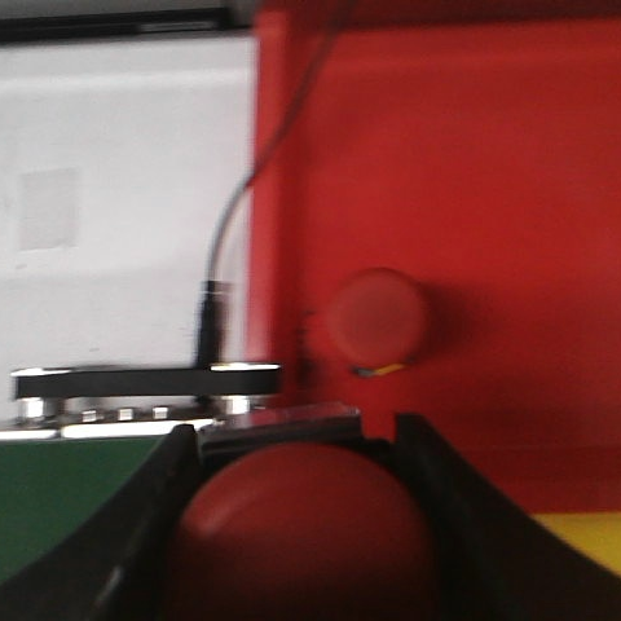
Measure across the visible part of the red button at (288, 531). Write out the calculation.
Real span: about 3.4 cm
Opposite edges: (177, 531), (427, 531)
Span in pixels = 427 - 177 = 250 px
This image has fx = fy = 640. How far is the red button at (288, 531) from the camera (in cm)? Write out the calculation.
Depth = focal length * real span / span in pixels = 640 * 3.4 / 250 = 8.7 cm
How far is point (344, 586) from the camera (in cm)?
8.3
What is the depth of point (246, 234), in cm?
31.4
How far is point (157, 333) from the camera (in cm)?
31.2
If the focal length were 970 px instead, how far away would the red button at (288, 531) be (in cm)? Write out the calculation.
Depth = focal length * real span / span in pixels = 970 * 3.4 / 250 = 13.2 cm
